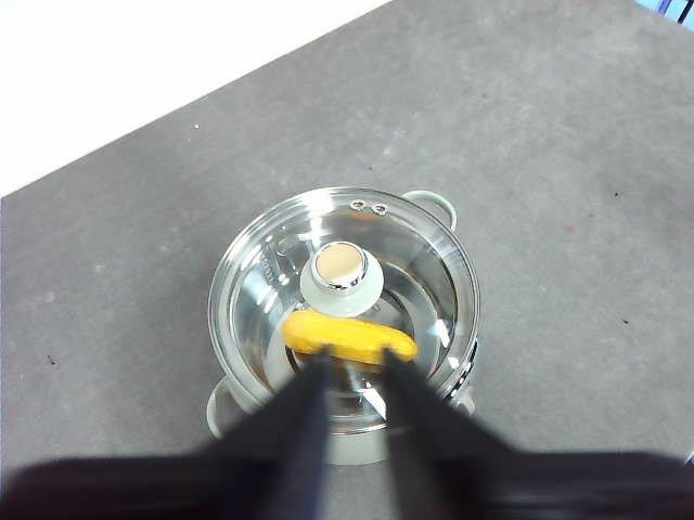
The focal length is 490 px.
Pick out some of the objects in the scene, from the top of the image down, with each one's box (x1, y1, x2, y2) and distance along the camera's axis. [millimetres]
1. silver metal pot: [207, 187, 479, 464]; 514 mm
2. yellow toy corn: [282, 310, 417, 364]; 398 mm

